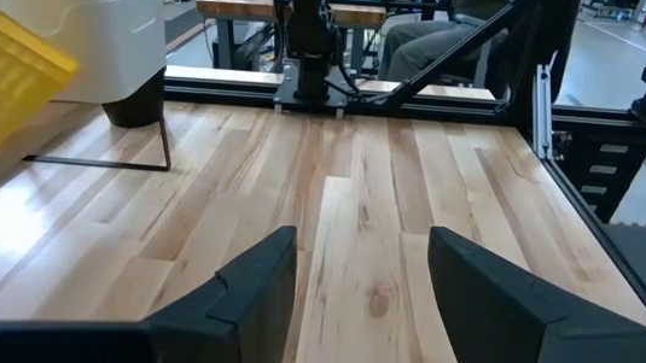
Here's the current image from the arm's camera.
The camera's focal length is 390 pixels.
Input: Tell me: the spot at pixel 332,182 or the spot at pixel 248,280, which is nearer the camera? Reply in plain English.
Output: The spot at pixel 248,280.
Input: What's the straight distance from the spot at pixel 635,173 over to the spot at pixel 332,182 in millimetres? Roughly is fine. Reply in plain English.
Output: I get 606 mm.
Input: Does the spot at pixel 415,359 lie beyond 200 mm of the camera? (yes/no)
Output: yes
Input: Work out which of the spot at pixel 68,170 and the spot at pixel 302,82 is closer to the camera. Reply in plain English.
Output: The spot at pixel 68,170, I think.
